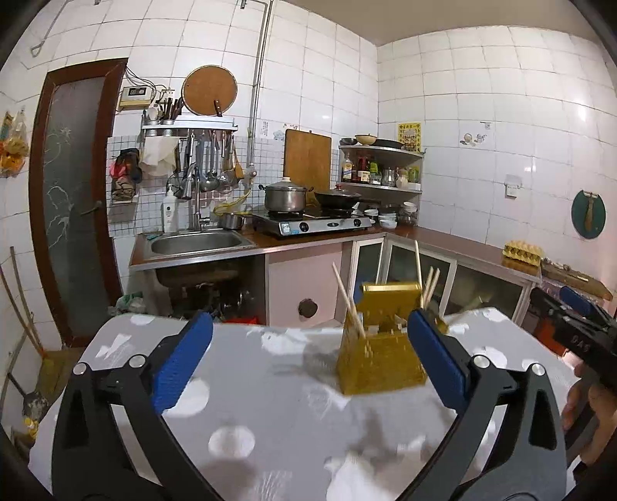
Pixel (319, 56) — depth, in inches?
61.7 inches
Could you estimate how far the corner shelf @ (380, 170) is from the camera, in inches?
78.0 inches
When you look at this photo, can you tell me which of the two, the grey table @ (251, 389) or pixel (366, 421), is positioned farther away from the camera that took it?
the grey table @ (251, 389)
What is the distance between the camera and the gas stove @ (312, 224), in inches?
51.3 inches
Now find how far the corner shelf @ (380, 170) is from the gas stove @ (312, 224). [inches]
42.1 inches
